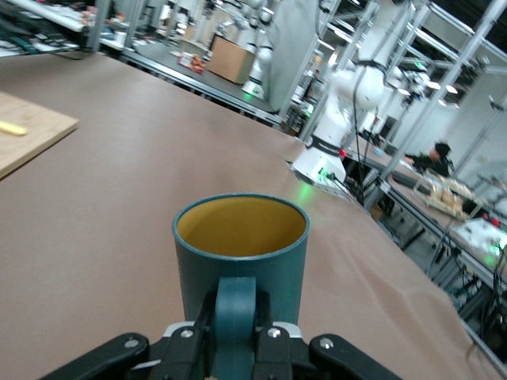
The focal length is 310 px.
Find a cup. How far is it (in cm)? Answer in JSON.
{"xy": [242, 249], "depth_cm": 20.4}
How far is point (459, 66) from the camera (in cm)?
153.9
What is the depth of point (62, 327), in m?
0.283
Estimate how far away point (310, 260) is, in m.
0.603
